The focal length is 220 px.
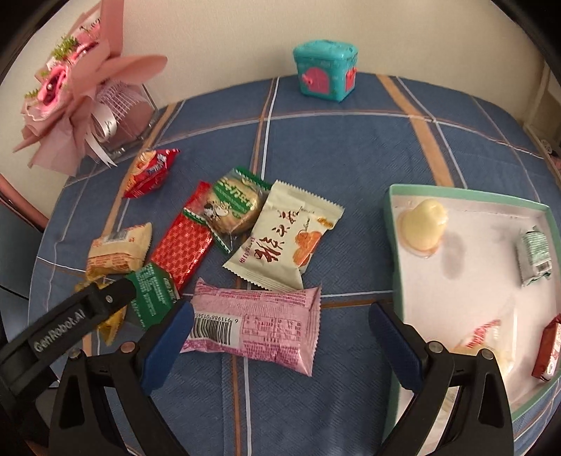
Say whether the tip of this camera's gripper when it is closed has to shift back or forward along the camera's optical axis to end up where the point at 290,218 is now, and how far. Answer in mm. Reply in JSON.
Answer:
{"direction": "forward", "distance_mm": 46}

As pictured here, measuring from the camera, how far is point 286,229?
0.171 metres

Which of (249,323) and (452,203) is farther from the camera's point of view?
(452,203)

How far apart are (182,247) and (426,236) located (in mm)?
219

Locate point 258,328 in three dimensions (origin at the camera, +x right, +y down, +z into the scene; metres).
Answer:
(-0.013, 0.054, 0.125)

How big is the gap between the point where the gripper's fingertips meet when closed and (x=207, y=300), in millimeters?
52

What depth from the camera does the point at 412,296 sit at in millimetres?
147

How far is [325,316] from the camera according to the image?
15.7cm

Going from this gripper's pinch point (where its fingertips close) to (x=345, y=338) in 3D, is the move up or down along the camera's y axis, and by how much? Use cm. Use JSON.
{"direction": "down", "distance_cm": 3.8}

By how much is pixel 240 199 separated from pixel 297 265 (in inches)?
3.11

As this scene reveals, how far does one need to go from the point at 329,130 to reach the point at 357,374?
10.15 inches

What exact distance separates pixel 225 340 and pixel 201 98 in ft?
1.432

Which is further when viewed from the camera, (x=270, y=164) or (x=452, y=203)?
(x=270, y=164)

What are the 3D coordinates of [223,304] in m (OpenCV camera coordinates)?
(-0.038, 0.042, 0.137)

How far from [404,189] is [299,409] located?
0.198 m

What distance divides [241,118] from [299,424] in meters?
0.365

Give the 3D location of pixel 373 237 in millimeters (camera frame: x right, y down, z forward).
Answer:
(81, -3, 175)

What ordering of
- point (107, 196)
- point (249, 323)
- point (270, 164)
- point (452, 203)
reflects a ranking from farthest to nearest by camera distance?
point (107, 196) → point (270, 164) → point (452, 203) → point (249, 323)

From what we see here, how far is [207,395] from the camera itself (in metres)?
0.142

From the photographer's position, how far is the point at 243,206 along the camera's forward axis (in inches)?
7.31

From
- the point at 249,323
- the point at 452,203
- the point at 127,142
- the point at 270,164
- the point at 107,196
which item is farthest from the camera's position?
the point at 127,142

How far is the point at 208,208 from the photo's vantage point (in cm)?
18.3

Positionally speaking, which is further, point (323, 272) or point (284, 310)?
point (323, 272)

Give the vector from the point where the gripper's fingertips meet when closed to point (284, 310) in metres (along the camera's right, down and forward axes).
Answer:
(0.002, 0.008, 0.003)

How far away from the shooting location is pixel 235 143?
0.829ft

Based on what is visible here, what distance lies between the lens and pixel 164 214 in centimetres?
22.8

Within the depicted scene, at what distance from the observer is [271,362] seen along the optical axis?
149 millimetres
